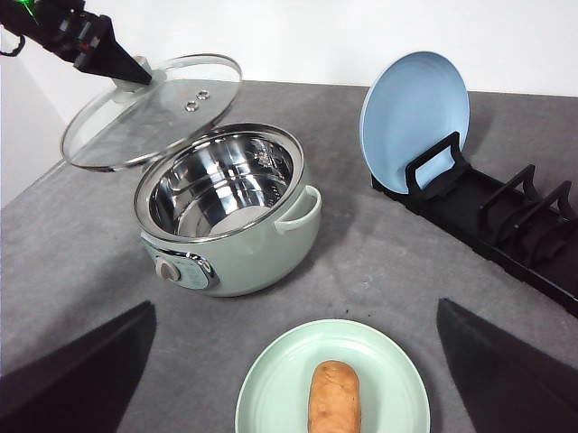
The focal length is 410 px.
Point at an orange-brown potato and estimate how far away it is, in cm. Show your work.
Pixel: (334, 392)
Edges: (309, 396), (358, 396)
Apparent span = 358 - 309 = 49 px
Physical span ≈ 4.9 cm
Distance = focal length * physical span / apparent span = 410 * 4.9 / 49 = 41.0 cm
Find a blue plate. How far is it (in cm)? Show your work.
Pixel: (416, 104)
Edges: (365, 157), (461, 77)
Apparent span = sqrt((461 - 365)^2 + (157 - 77)^2) = 125 px
Physical span ≈ 18.8 cm
Distance = focal length * physical span / apparent span = 410 * 18.8 / 125 = 61.7 cm
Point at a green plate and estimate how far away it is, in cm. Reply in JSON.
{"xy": [274, 396], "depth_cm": 45.8}
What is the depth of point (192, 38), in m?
1.01
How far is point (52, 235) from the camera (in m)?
0.75
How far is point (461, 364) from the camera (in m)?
0.11
